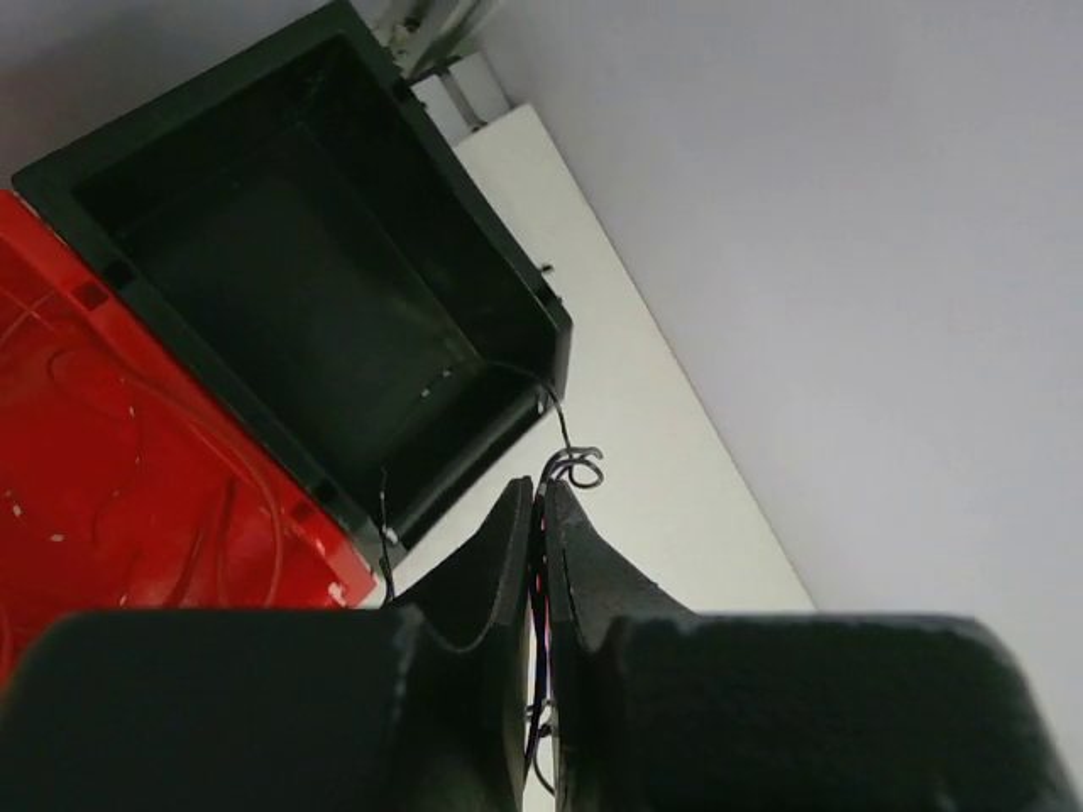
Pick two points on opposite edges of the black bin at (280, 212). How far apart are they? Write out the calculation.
Real span ~ 17.8 cm
Edges: (176, 89), (510, 444)
Apparent span = sqrt((510 - 176)**2 + (444 - 89)**2) = 487 px
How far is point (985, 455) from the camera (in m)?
0.287
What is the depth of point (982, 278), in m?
0.239
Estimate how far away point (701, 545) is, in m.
0.416
